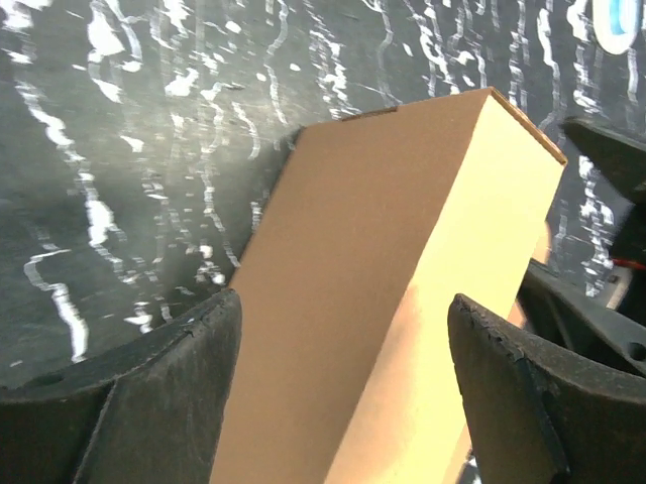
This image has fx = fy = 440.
direct distance the surface at (591, 202)–the surface at (240, 280) (inches) = 16.3
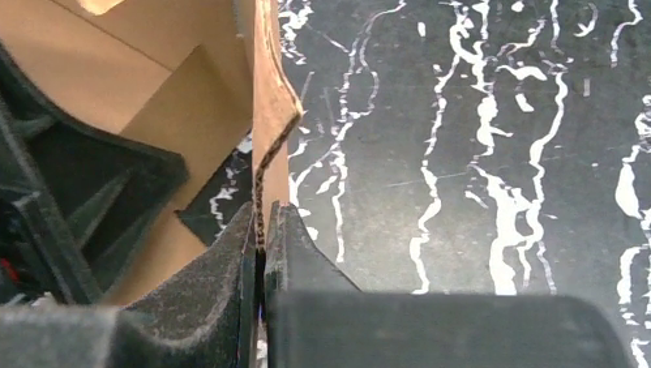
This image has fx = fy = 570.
direct distance the surface at (478, 43)–the surface at (459, 26) (inches) = 0.6
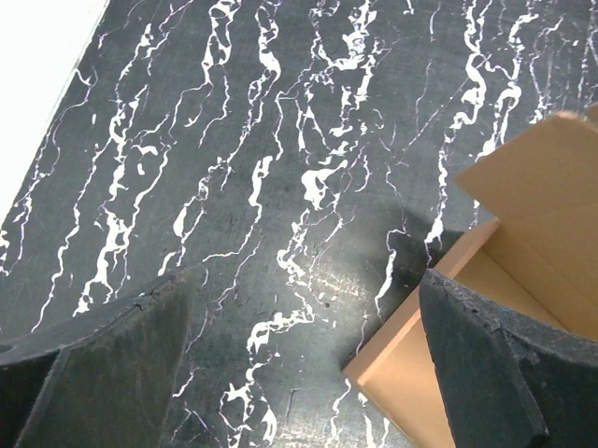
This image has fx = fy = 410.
direct distance the surface at (514, 100)–the surface at (519, 103) (inches) = 0.3
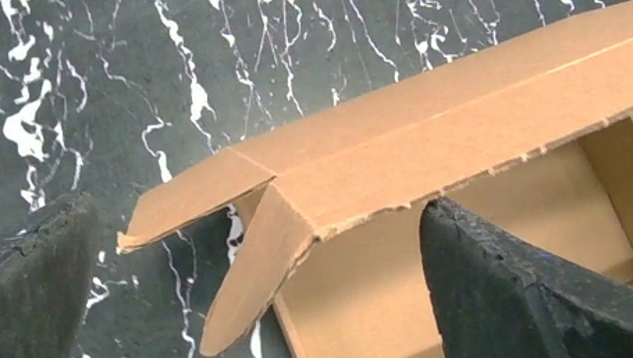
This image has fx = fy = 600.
direct distance the surface at (73, 117)–the surface at (196, 85) (inches) = 3.6
